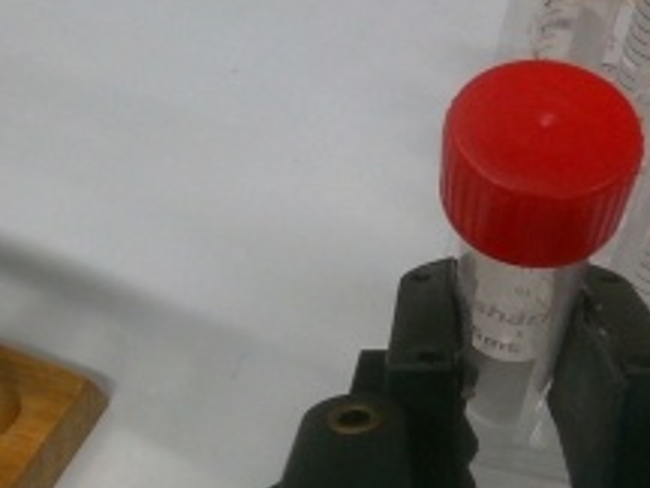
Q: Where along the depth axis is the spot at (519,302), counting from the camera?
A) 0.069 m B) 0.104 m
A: A
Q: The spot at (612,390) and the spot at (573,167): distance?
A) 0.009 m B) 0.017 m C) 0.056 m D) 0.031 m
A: D
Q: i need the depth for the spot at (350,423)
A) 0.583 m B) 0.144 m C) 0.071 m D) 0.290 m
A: C
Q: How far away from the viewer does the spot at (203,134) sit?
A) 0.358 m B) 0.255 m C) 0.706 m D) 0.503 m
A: B
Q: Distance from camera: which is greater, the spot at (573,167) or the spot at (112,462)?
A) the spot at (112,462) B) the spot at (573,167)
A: A
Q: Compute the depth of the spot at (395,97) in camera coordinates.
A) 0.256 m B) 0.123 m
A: A
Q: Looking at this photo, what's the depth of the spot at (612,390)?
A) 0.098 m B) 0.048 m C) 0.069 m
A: C
